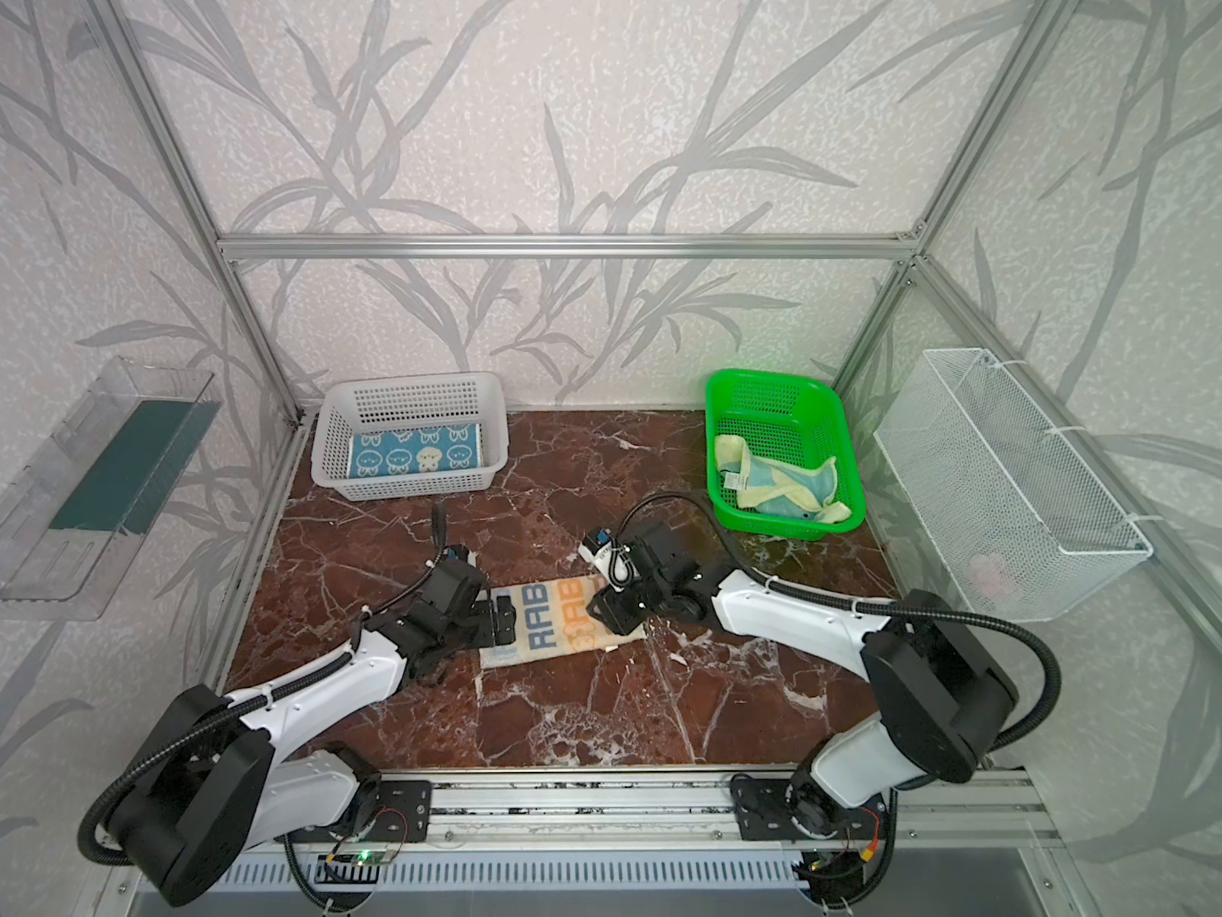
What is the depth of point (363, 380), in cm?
121.8
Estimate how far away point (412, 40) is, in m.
0.760
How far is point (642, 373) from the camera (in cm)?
122.3
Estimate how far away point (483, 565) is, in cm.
99.9
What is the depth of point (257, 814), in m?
0.446
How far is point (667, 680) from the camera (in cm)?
86.8
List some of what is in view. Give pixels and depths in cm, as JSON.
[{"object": "blue bunny pattern towel", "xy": [430, 448], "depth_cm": 114.6}, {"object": "white wire mesh basket", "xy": [1036, 540], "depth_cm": 62.5}, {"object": "white plastic perforated basket", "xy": [445, 433], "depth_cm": 117.1}]
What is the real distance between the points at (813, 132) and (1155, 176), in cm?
39.9
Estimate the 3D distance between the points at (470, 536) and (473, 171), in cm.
61.7
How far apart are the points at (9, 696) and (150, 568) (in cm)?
24.4
